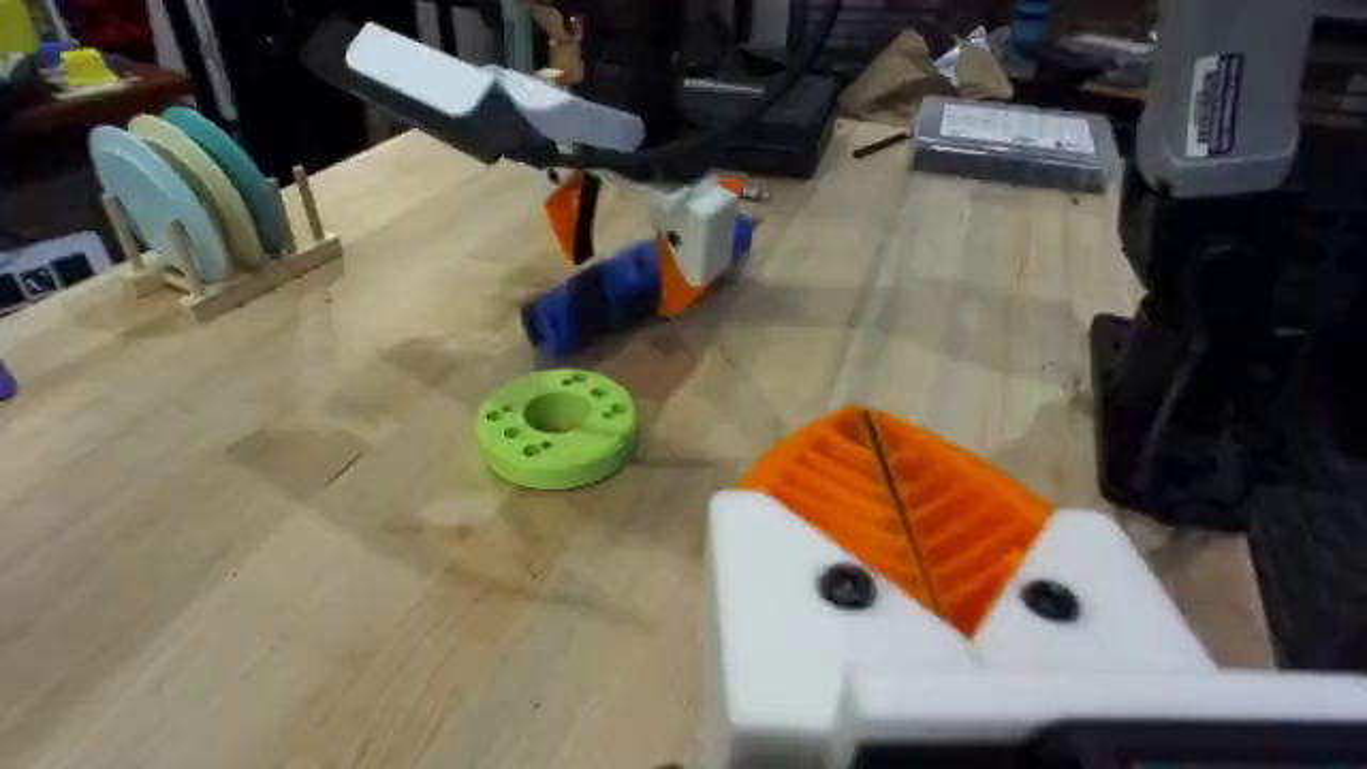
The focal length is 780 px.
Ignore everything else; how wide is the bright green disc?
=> ~8.7 cm
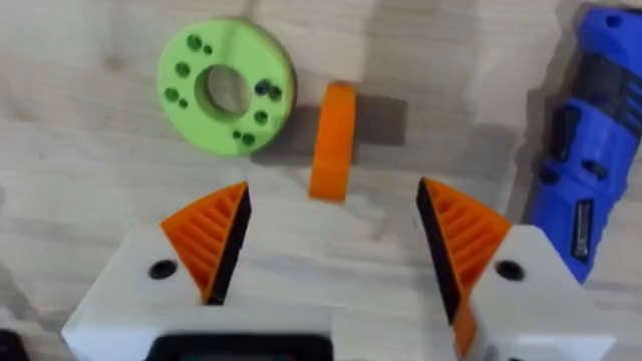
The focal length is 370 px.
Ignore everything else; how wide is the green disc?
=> ~8.6 cm
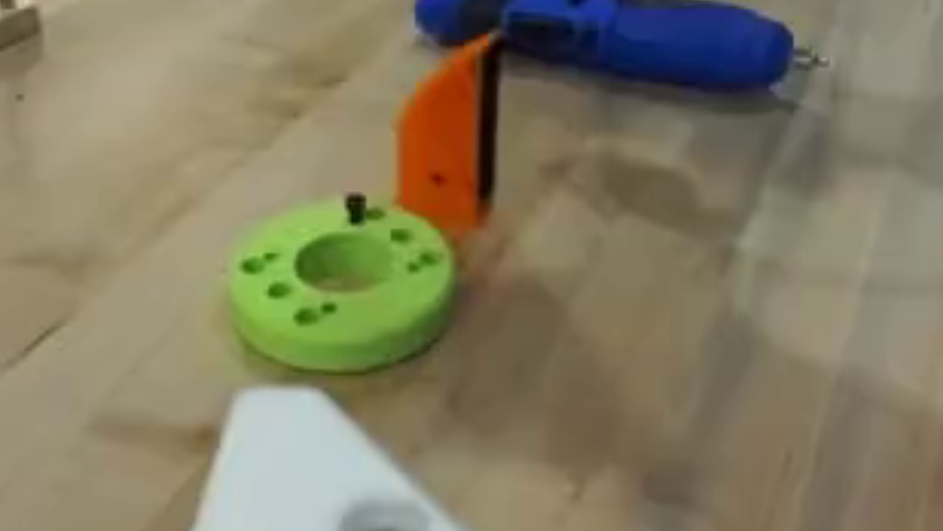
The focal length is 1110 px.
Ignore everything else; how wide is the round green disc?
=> ~8.5 cm
